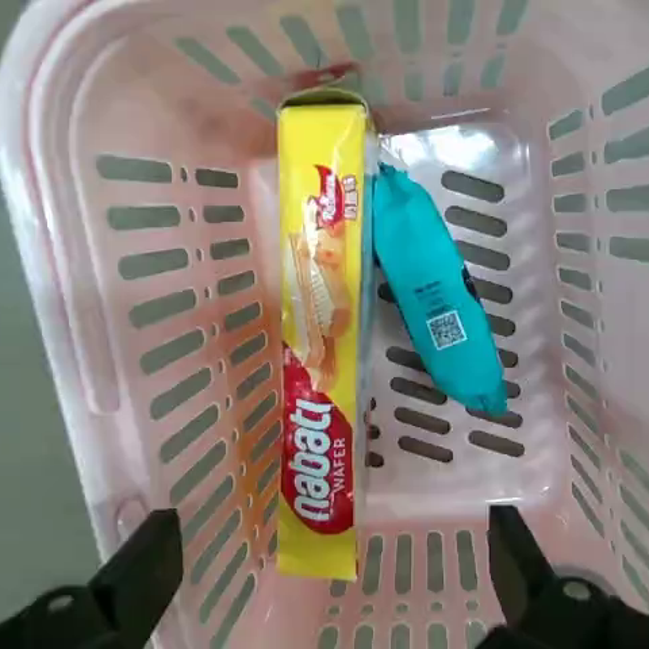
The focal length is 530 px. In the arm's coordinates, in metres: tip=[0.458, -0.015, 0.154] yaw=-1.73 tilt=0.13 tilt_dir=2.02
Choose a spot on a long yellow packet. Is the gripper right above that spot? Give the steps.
Long yellow packet: pixel (319, 433)
Where the gripper would land: (366, 423)
Error right in the image ≈ -0.017 m
Error up in the image ≈ 0.002 m
Image right, in the arm's axes = (cos(yaw), sin(yaw)) = (cos(-1.73), sin(-1.73)) = (-0.159, -0.987)
Image up, in the arm's axes = (-sin(yaw), cos(yaw)) = (0.987, -0.159)
Move = error right × image right + error up × image up = -0.017 × (-0.159, -0.987) + 0.002 × (0.987, -0.159) = (0.005, 0.016) m
Goal = tip + move = (0.458, -0.015) + (0.005, 0.016) = (0.463, 0.001) m
Distance to move = √(0.005² + 0.016²) = 0.017 m
Lined up (within 0.02 m)? 0.017 < 0.02, so yes
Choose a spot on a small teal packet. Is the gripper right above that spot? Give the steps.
Small teal packet: pixel (430, 308)
Where the gripper would land: (366, 423)
Error right in the image ≈ 0.027 m
Error up in the image ≈ 0.045 m
Image right, in the arm's axes = (cos(yaw), sin(yaw)) = (cos(-1.73), sin(-1.73)) = (-0.159, -0.987)
Image up, in the arm's axes = (-sin(yaw), cos(yaw)) = (0.987, -0.159)
Move = error right × image right + error up × image up = 0.027 × (-0.159, -0.987) + 0.045 × (0.987, -0.159) = (0.040, -0.034) m
Goal = tip + move = (0.458, -0.015) + (0.040, -0.034) = (0.498, -0.049) m
Distance to move = √(0.040² + (-0.034)²) = 0.052 m
Lined up (within 0.02 m)? 0.052 ≥ 0.02, so no
